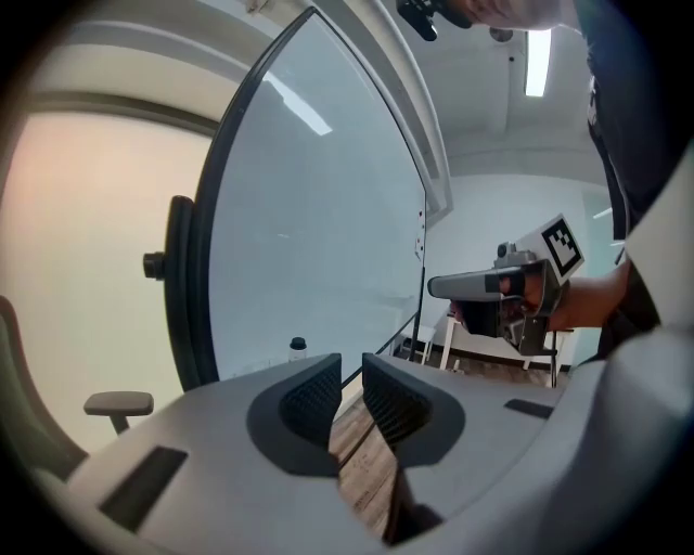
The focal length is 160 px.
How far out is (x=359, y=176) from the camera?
325mm

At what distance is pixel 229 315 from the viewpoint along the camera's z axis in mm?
144

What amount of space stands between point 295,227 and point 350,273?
6.18 inches

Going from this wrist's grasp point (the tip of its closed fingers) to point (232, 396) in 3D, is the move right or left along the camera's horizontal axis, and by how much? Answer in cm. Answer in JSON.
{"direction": "left", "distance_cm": 5.6}

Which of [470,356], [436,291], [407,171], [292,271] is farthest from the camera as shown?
[470,356]

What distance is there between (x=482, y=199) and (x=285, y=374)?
8.725 ft

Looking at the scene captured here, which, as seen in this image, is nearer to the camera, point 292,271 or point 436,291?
point 436,291

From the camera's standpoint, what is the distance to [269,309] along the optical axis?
0.185 meters

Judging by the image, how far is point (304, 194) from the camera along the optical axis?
21.1cm

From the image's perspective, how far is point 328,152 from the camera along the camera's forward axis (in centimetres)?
23.6

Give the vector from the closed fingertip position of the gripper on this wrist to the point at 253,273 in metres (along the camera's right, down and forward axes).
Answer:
(-0.115, -0.057, 0.055)

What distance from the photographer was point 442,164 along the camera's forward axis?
3.576 feet

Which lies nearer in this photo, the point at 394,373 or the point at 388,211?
the point at 394,373

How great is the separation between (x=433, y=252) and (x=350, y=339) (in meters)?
2.166

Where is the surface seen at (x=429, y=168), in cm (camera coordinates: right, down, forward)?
(123.5, -167.8, 211.5)

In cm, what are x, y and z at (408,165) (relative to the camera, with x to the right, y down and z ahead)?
(27.5, -52.9, 66.4)

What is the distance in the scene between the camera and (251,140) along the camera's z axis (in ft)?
0.438

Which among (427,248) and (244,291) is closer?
(244,291)

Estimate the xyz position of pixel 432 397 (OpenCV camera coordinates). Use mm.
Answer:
(32, 47, 51)

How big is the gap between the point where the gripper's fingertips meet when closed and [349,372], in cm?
31.4

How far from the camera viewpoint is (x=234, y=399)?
48 millimetres

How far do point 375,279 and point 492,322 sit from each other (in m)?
0.301

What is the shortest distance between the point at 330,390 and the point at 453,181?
277.5 centimetres

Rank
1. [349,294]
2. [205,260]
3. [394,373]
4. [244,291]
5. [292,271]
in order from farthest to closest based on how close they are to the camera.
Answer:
[349,294] > [292,271] > [244,291] > [205,260] > [394,373]

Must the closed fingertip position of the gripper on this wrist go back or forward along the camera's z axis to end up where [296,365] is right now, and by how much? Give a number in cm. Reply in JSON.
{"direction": "back", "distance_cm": 2.3}

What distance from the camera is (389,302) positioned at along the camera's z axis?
0.562 metres

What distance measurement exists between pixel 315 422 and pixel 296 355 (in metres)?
0.082
